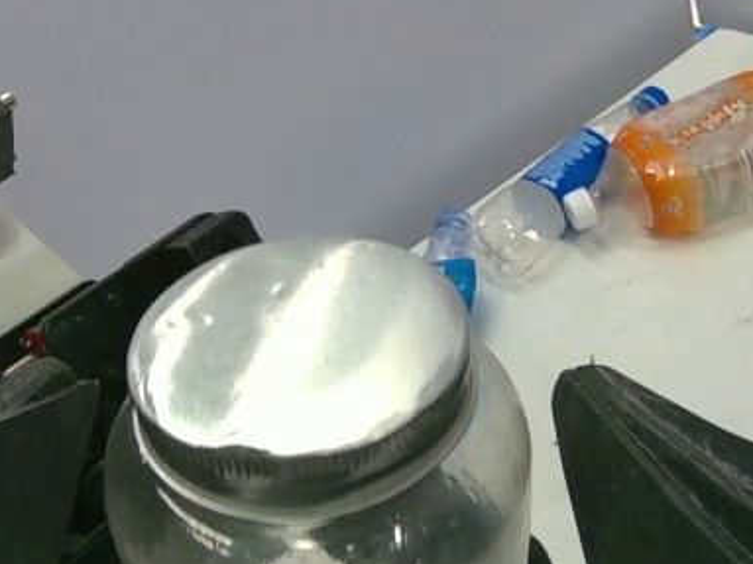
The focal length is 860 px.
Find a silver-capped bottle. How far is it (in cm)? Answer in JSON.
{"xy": [317, 451], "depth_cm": 10.8}
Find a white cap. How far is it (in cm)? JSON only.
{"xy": [579, 201], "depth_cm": 67.0}
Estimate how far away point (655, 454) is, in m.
0.105
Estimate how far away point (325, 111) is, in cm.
74.3
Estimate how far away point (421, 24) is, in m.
0.749
